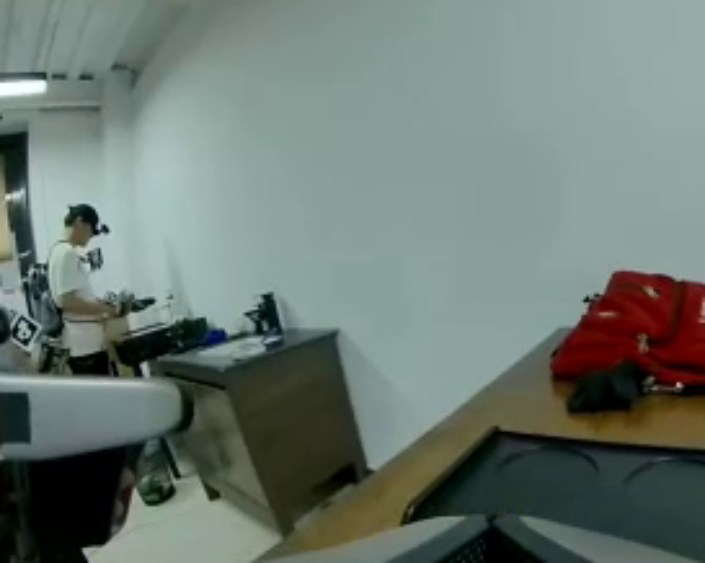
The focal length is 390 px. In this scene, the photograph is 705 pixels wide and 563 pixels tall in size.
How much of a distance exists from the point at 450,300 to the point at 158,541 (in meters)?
1.774

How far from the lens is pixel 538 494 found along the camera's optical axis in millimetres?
222

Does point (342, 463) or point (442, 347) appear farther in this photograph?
point (342, 463)

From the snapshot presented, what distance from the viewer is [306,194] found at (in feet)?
5.217

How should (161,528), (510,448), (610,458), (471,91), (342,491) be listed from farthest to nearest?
(161,528), (342,491), (471,91), (510,448), (610,458)

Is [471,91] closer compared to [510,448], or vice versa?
[510,448]

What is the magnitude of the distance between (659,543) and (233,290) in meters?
2.204

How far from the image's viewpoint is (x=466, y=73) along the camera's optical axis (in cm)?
100.8

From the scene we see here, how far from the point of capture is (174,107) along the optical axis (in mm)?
2497

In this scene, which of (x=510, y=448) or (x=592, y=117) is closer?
(x=510, y=448)

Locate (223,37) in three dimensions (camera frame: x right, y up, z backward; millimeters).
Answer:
(-717, 1225, -1967)

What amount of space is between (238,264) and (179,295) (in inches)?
39.48

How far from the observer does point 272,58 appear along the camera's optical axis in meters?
1.657

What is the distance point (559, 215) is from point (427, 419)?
0.842 meters

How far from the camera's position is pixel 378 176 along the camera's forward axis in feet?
4.252

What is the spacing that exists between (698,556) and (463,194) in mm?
1038

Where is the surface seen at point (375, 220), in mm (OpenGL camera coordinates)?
(72, 202, -1334)

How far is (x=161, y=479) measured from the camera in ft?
7.180

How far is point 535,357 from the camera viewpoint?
72.5cm

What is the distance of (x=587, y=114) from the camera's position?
780 mm

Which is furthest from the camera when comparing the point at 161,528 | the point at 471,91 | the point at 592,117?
the point at 161,528

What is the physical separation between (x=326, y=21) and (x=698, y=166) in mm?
1333

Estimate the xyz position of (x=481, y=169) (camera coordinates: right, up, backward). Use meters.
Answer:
(0.332, 0.313, -1.015)
